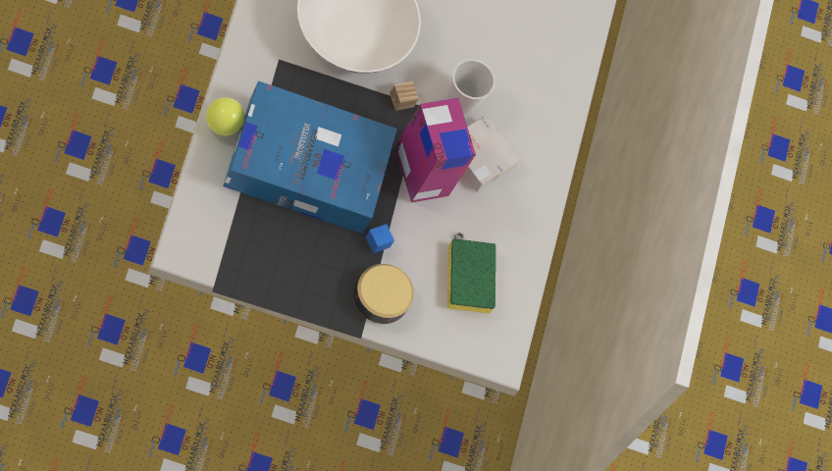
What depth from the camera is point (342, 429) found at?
476.2 centimetres

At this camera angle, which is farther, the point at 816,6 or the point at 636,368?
the point at 816,6

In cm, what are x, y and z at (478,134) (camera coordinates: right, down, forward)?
(9.5, -15.3, 412.7)

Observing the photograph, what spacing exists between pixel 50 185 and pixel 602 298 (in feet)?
3.332

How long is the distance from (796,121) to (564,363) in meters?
0.872

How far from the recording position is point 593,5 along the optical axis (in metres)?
4.303

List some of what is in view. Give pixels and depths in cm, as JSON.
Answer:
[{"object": "cup", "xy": [471, 83], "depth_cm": 416.8}, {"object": "box", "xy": [435, 149], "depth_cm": 395.6}]

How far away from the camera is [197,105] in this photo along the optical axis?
16.179ft

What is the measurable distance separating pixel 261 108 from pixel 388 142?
196mm

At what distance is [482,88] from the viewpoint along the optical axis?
163.45 inches

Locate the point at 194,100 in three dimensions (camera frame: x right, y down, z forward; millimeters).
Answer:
(-402, -245, 4934)

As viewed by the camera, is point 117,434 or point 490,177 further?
point 117,434

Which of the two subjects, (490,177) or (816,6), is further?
(816,6)

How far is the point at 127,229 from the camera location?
4.805 m

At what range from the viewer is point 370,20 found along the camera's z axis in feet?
13.738

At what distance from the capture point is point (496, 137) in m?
4.133

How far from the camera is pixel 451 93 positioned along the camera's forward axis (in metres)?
4.124

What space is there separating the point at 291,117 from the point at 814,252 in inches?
57.82
